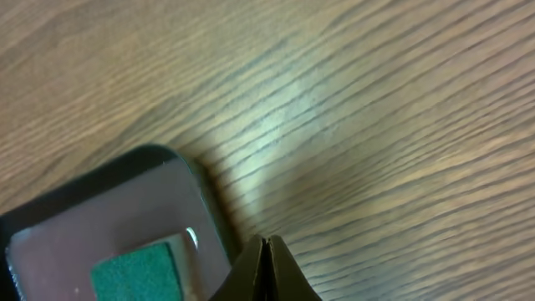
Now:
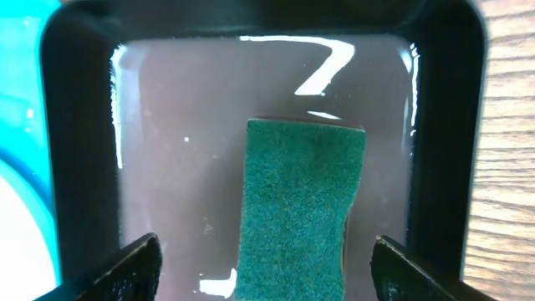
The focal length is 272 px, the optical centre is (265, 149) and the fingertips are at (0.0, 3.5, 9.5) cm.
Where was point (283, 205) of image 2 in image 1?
out of view
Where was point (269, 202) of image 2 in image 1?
out of view
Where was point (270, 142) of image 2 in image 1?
[108, 278]
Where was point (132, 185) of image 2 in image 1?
out of view
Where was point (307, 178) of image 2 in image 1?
[143, 291]
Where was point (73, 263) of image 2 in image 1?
out of view
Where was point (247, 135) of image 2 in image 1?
[92, 279]
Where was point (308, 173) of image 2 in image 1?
[143, 287]
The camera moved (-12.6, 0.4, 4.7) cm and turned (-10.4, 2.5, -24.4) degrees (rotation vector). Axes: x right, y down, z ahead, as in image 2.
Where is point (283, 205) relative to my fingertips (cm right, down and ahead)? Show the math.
In image 1: out of view, so can't triangulate
Estimated depth ~ 13.0 cm
Right of the camera = (x - centre x) * depth / focal length = (283 - 265) * 13.0 / 272 = 0.9 cm
Down from the camera = (y - centre y) * depth / focal length = (205 - 149) * 13.0 / 272 = 2.7 cm
Offset = (right, down, depth) - fingertips = (0.9, 2.7, 13.0) - (0.0, 3.5, 9.5) = (0.9, -0.8, 3.5) cm
Between the fingers? no
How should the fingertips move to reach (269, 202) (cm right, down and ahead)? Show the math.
In image 1: out of view, so can't triangulate
Estimated depth ~ 12.9 cm
Right of the camera = (x - centre x) * depth / focal length = (269 - 265) * 12.9 / 272 = 0.2 cm
Down from the camera = (y - centre y) * depth / focal length = (202 - 149) * 12.9 / 272 = 2.5 cm
Offset = (right, down, depth) - fingertips = (0.2, 2.5, 12.9) - (0.0, 3.5, 9.5) = (0.2, -1.0, 3.4) cm
Between the fingers? no
